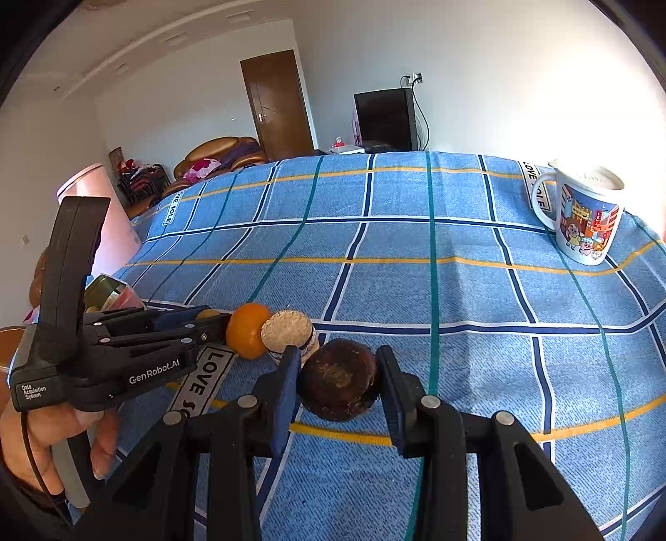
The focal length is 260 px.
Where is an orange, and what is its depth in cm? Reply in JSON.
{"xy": [244, 329], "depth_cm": 16.1}
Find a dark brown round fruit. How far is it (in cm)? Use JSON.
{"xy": [338, 380], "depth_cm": 9.9}
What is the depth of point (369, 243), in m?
0.258
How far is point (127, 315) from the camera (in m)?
0.147
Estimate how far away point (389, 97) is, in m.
1.255
